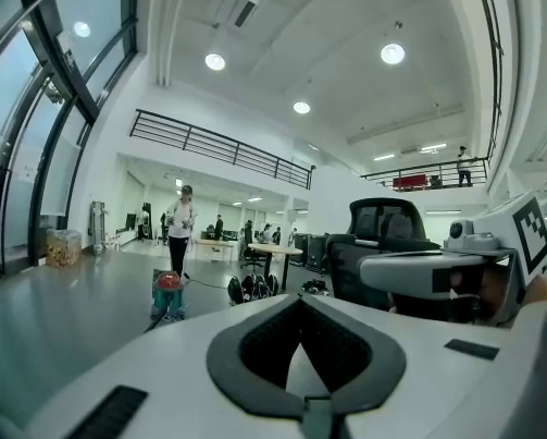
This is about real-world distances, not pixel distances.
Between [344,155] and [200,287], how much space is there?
8026 mm

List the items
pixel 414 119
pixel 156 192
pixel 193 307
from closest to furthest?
pixel 193 307, pixel 414 119, pixel 156 192

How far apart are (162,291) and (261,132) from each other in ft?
18.376

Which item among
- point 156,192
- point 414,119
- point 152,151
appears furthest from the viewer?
point 156,192

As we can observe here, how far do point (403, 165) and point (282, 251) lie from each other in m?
8.330

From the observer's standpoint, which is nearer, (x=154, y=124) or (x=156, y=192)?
(x=154, y=124)

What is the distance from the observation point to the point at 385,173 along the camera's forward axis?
5271mm

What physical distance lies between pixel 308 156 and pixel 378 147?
12.795ft

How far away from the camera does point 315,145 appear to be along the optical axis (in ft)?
21.285

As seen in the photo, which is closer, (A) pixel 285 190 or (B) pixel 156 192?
(A) pixel 285 190

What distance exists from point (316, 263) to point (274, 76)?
6.239 metres

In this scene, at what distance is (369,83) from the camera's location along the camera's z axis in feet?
12.726

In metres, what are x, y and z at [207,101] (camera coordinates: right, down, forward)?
(-2.240, -3.723, 4.506)

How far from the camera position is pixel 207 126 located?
14.885 feet

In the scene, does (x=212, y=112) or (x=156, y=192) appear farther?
(x=156, y=192)

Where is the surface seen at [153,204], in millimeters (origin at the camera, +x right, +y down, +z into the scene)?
(-6047, -719, 7519)

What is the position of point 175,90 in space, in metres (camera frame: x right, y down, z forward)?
(-3.164, -3.885, 3.989)

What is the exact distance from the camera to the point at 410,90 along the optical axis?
3.456 m

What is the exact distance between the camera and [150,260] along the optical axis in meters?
3.467

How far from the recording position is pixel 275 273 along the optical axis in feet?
13.423

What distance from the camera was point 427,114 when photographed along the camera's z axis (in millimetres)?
3995

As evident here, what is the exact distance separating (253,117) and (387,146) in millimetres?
6598

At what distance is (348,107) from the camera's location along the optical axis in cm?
523.3
